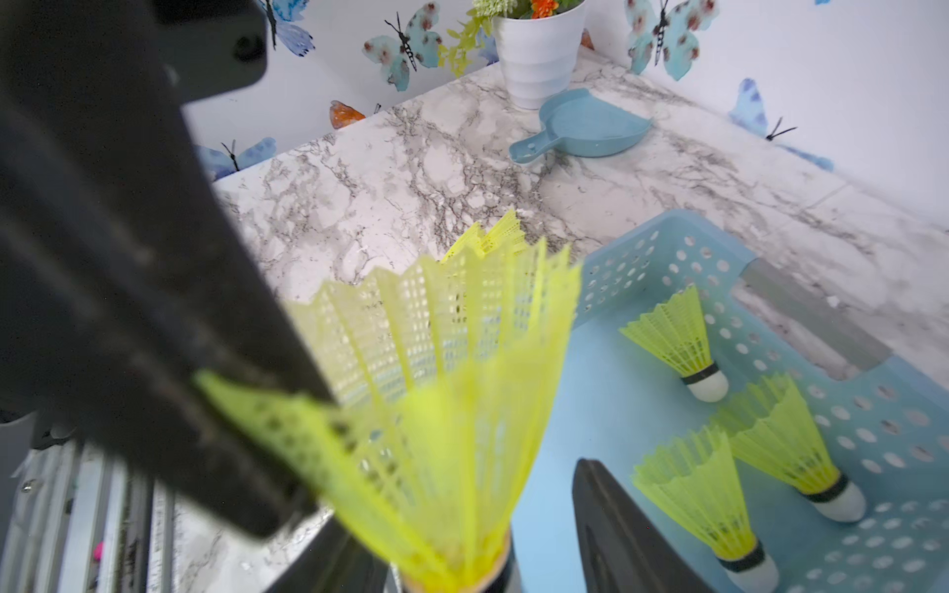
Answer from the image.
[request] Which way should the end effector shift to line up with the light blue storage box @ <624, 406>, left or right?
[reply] right
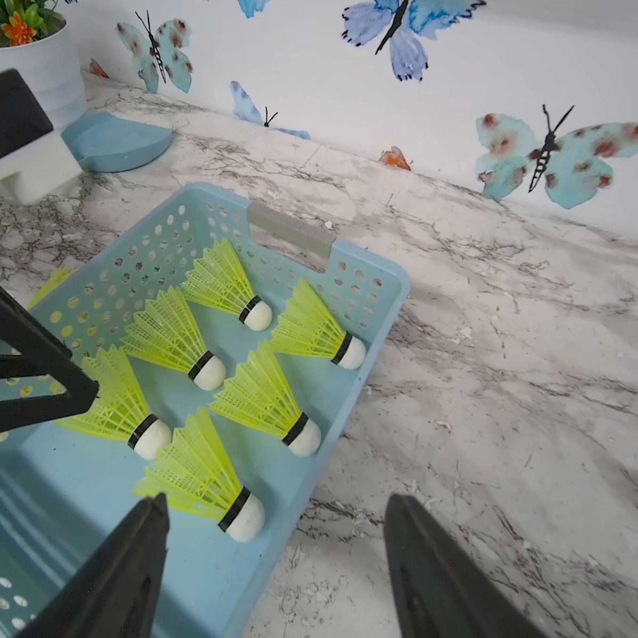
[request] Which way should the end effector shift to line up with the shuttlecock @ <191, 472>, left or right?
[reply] left
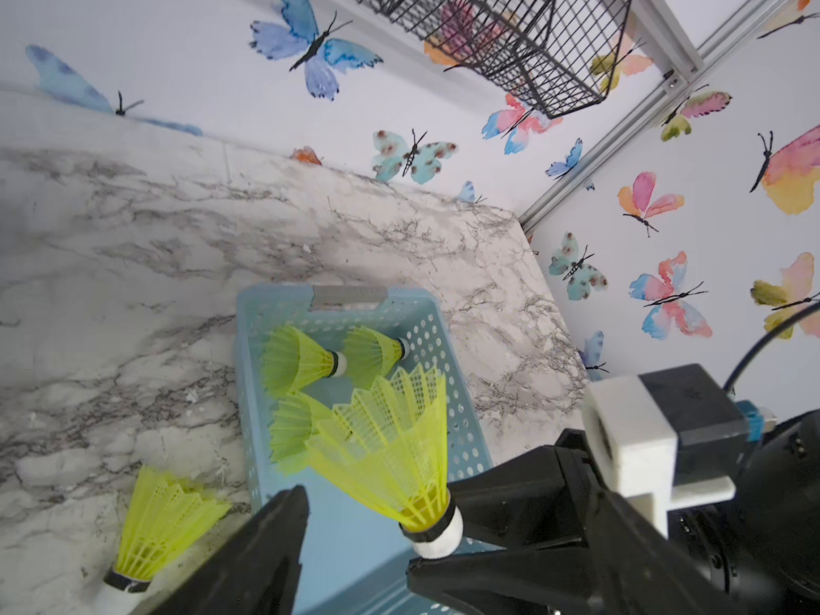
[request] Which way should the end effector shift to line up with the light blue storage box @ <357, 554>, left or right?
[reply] left
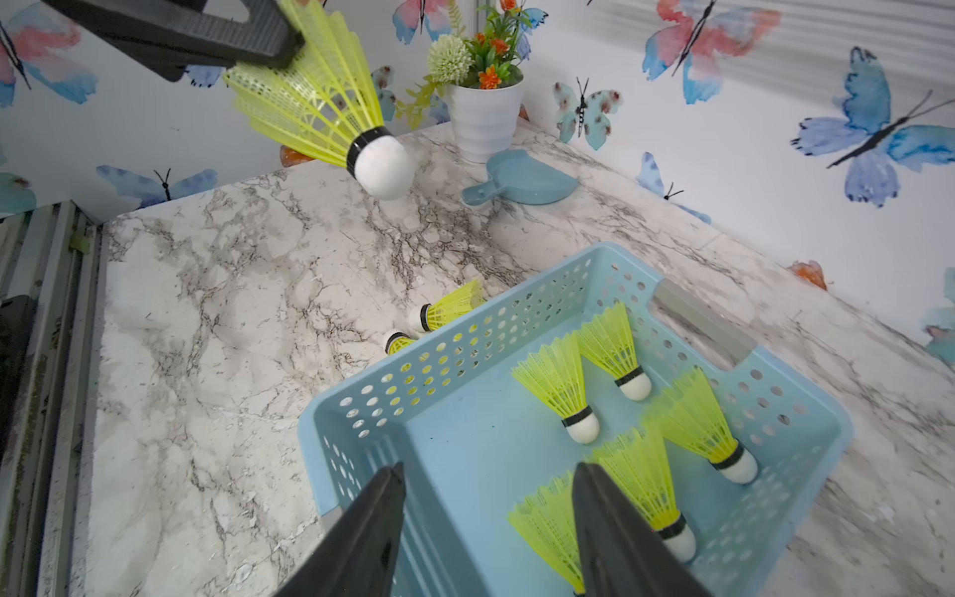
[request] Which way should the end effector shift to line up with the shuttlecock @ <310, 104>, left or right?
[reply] left
